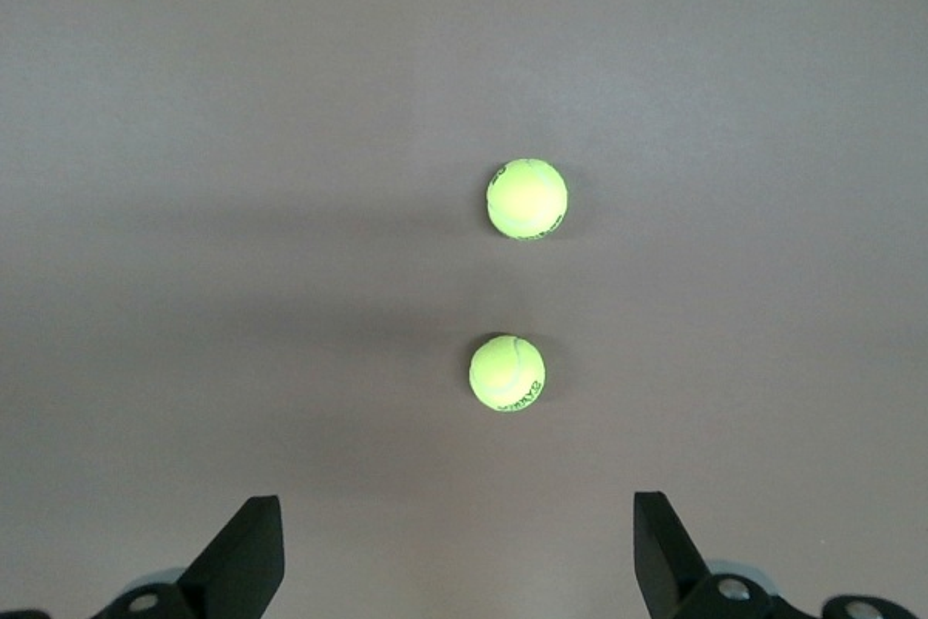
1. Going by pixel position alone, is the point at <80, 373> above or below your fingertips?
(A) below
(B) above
B
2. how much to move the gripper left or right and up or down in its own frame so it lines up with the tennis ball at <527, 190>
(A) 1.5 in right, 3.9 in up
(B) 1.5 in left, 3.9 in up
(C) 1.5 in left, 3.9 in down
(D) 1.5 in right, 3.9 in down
A
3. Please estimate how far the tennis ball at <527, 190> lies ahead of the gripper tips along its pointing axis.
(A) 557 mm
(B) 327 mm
B
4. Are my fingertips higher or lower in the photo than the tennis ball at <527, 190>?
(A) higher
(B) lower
B
